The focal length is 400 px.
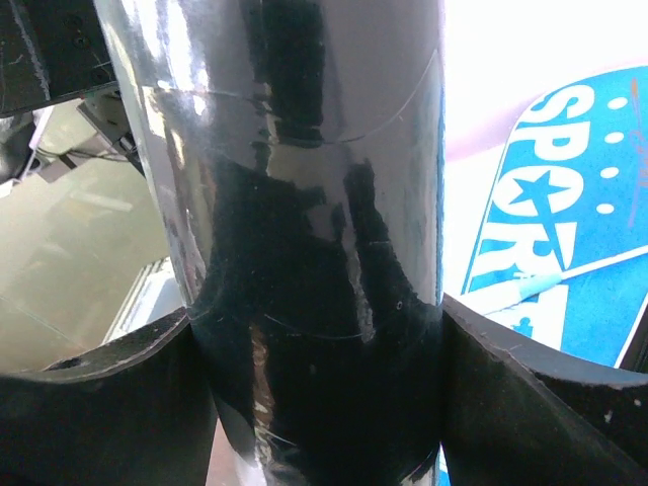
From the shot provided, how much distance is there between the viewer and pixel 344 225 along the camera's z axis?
0.07 meters

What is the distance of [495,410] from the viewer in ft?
0.27

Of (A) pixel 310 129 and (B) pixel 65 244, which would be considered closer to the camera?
(A) pixel 310 129

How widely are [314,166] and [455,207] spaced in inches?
21.40

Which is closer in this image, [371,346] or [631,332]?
[371,346]

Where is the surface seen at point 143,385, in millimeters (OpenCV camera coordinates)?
(-36, 27, 77)

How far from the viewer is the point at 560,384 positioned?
58 millimetres

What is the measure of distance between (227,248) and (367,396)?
0.149 feet

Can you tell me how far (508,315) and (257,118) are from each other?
408 mm

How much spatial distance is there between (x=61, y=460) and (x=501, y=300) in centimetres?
41.2

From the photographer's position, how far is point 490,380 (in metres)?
0.08

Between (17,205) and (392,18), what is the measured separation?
2105 mm

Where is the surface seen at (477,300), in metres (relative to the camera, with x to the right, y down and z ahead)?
(0.158, 0.058, 0.418)

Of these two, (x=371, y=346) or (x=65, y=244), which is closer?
(x=371, y=346)

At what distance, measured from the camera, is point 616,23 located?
1.841ft

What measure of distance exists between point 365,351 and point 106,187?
208.6 cm

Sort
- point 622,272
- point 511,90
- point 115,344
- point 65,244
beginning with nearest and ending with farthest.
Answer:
point 115,344 < point 622,272 < point 511,90 < point 65,244

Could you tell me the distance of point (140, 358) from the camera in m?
0.08

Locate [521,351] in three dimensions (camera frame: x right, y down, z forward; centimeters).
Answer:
(4.0, 2.2, 8.2)

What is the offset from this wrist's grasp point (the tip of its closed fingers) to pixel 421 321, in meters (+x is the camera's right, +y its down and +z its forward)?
(0.023, 0.001, -0.057)

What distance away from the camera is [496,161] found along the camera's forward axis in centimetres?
59.8

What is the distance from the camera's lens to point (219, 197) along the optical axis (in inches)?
2.85

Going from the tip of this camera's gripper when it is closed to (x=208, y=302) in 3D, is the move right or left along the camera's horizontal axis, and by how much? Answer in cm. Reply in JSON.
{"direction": "left", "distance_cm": 2.5}

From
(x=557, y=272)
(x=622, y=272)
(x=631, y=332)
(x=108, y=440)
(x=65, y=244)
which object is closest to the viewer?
(x=108, y=440)

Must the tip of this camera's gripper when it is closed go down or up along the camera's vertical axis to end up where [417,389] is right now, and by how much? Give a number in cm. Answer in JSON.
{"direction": "down", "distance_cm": 1.9}

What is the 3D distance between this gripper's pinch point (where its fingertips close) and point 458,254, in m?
0.40

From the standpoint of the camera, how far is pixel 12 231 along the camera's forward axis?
1.69 m
